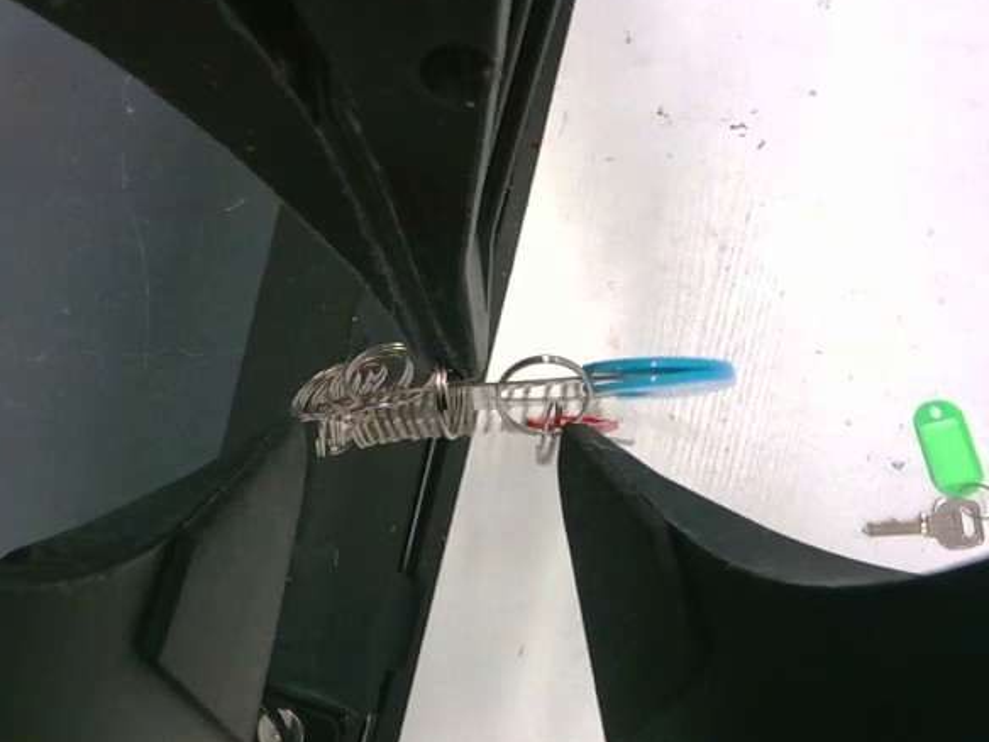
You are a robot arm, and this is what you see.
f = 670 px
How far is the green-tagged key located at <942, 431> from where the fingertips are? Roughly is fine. 32 cm
